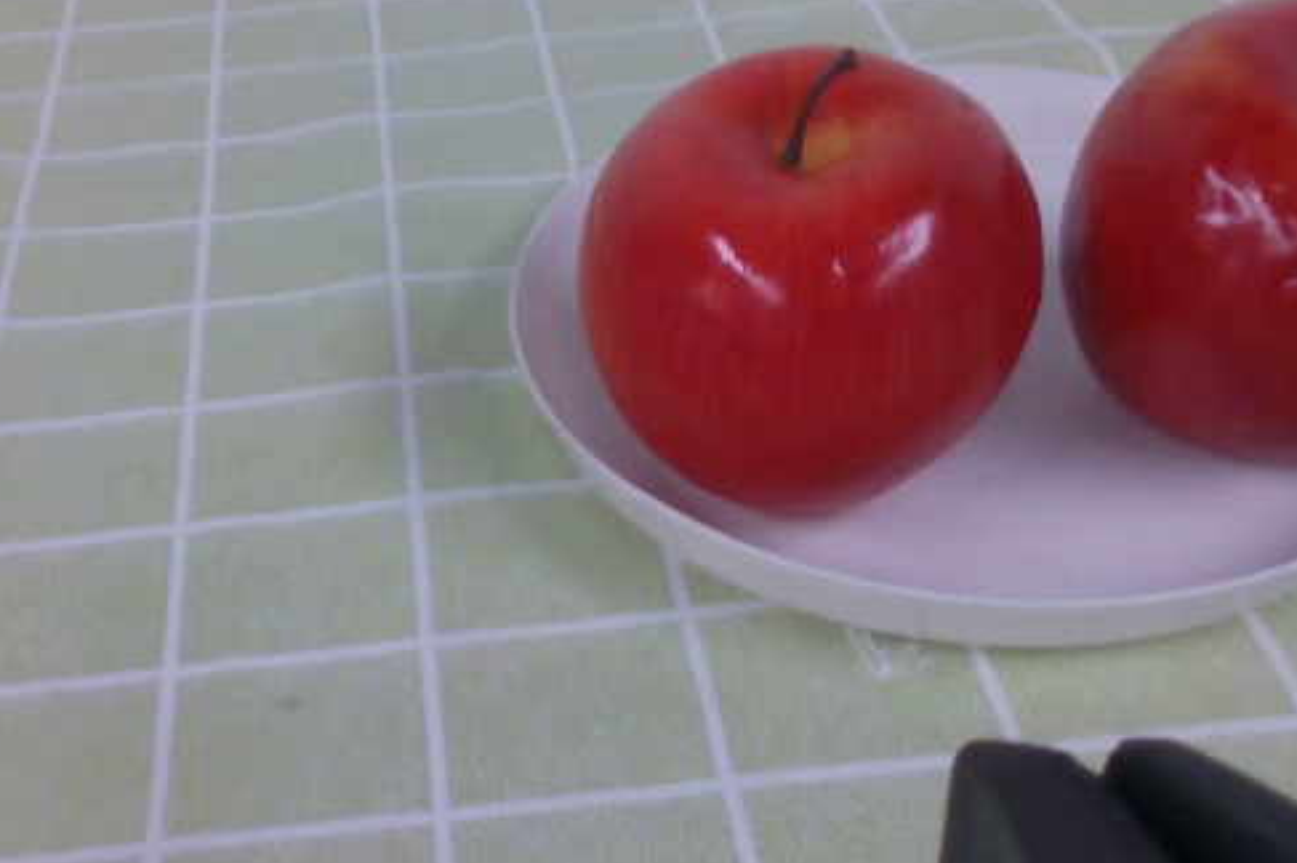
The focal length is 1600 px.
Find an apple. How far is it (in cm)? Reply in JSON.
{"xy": [805, 278], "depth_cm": 26.2}
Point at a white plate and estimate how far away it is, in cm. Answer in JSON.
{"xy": [946, 568], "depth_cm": 29.7}
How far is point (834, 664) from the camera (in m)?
0.28
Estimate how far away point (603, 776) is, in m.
0.27
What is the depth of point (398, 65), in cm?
46.9
